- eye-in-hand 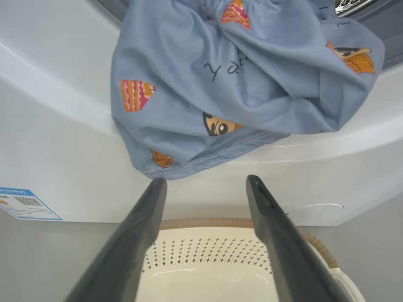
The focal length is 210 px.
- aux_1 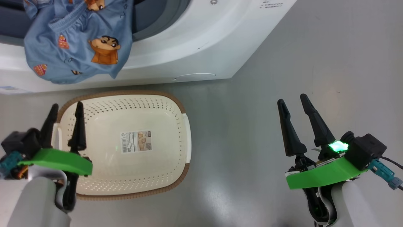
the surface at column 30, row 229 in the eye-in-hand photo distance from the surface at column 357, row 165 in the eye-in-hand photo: 46.6 cm.
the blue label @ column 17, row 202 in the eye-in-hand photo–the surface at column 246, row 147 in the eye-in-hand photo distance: 29.0 cm.
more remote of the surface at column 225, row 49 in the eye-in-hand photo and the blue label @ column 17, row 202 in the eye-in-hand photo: The blue label @ column 17, row 202 in the eye-in-hand photo.
